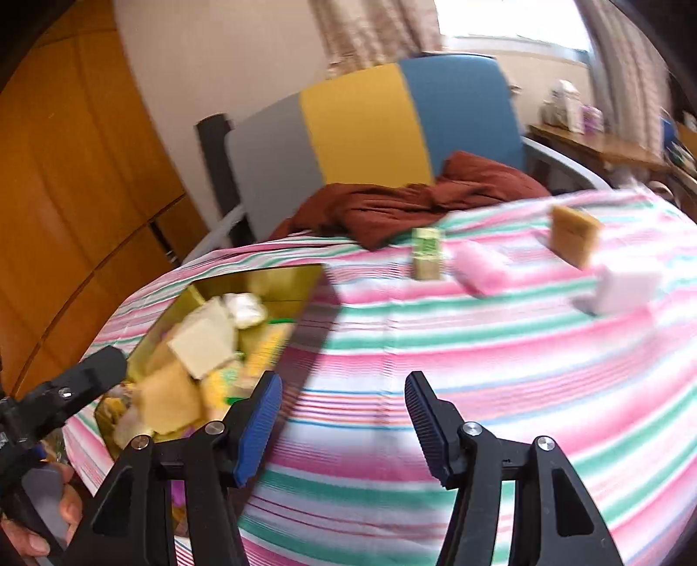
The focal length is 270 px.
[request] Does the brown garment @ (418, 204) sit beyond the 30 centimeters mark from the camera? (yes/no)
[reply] Yes.
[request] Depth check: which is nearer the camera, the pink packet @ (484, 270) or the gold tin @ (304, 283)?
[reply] The pink packet.
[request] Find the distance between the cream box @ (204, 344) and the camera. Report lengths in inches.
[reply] 10 inches.
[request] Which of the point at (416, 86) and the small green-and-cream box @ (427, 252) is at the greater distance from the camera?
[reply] The point at (416, 86).
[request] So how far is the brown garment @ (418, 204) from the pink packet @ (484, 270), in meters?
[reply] 0.20 meters.
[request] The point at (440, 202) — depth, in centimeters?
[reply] 36 centimeters.
